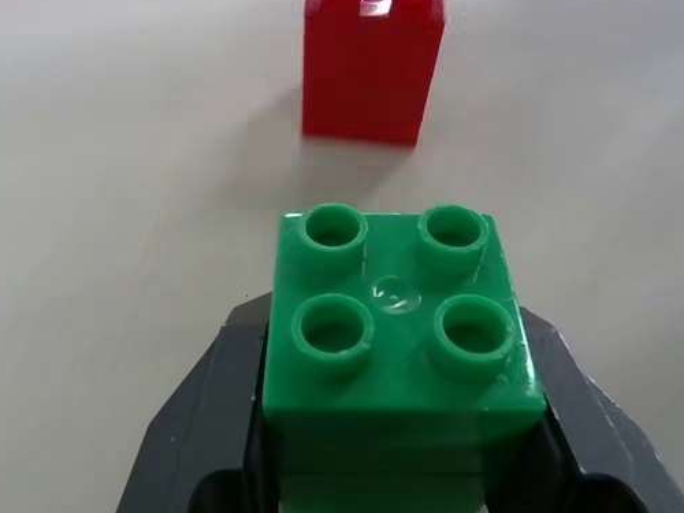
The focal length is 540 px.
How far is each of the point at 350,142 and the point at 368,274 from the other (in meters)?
0.09

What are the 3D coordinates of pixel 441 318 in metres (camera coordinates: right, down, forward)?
(0.012, 0.007, 0.064)

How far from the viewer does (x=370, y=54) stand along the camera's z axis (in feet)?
0.45

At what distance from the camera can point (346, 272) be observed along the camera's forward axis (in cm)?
7.3

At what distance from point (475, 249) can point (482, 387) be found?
0.02 meters

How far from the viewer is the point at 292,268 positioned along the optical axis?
0.244ft

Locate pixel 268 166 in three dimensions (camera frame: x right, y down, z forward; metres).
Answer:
(-0.020, -0.025, 0.151)

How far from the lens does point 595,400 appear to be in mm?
65

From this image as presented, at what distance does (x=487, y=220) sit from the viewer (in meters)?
0.08

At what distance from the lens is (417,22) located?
130mm

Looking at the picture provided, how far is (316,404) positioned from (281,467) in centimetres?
1.6

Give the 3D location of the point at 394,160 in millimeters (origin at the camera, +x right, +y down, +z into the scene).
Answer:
(15, -27, 153)

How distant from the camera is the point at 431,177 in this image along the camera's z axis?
0.15 metres

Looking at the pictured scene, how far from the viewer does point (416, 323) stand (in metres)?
0.07

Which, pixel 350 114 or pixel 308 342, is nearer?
pixel 308 342

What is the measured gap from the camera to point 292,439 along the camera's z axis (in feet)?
0.21

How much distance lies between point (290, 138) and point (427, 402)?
113 millimetres

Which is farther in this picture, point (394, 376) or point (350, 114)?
point (350, 114)
